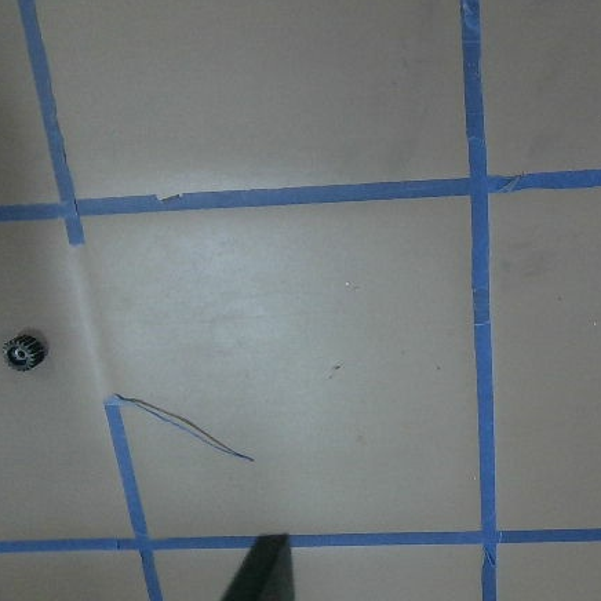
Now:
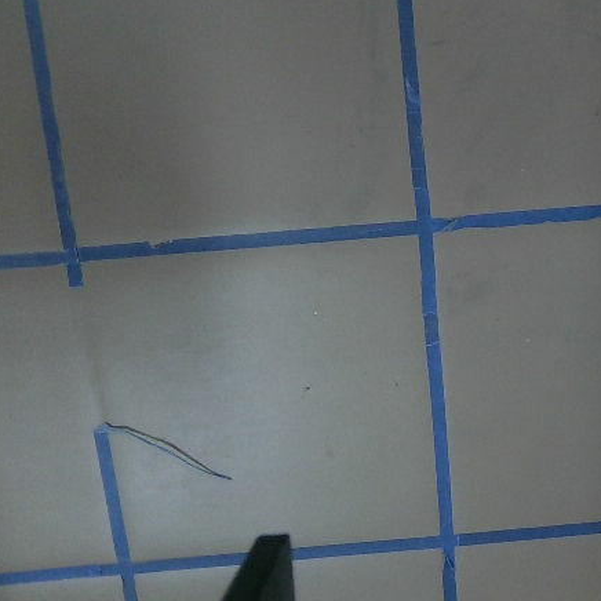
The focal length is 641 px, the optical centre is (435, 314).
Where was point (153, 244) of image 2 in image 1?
[161, 198]
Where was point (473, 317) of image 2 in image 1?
[531, 295]
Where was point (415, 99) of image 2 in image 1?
[473, 26]
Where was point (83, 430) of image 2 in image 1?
[92, 402]
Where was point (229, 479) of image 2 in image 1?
[251, 460]
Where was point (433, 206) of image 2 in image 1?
[490, 160]
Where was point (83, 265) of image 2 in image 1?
[83, 219]
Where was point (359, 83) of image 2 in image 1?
[403, 3]
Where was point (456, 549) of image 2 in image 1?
[499, 546]
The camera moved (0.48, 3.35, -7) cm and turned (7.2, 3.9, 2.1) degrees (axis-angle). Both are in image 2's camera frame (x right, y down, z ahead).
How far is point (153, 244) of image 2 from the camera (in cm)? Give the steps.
Match in image 1: (161, 198)
Lens distortion: small
Corrected for the turn = (161, 198) rotated by (-7.2, -3.9, -2.1) degrees = (109, 288)
Shift in x = 109 − 153 = -44 px
Pixels from centre = 109 − 435 = -326 px
Depth = (focal length × move right − pixels from centre × move ahead) / shift = (641 × 0.48 − (-326) × (-7)) / (-44) = (307.68 − 2282) / (-44) = -1974.32 / (-44) = 44.9 cm
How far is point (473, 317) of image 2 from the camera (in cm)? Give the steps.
Match in image 1: (531, 295)
Lens distortion: small
Corrected for the turn = (531, 295) rotated by (-7.2, -3.9, -2.1) degrees = (488, 373)
Shift in y = 373 − 317 = 56 px
Pixels from centre = 373 − 314 = 59 px
Depth = (focal length × move down − pixels from centre × move ahead) / shift = (641 × 3.35 − 59 × (-7)) / 56 = (2147.35 − (-413)) / 56 = 2560.35 / 56 = 45.7 cm
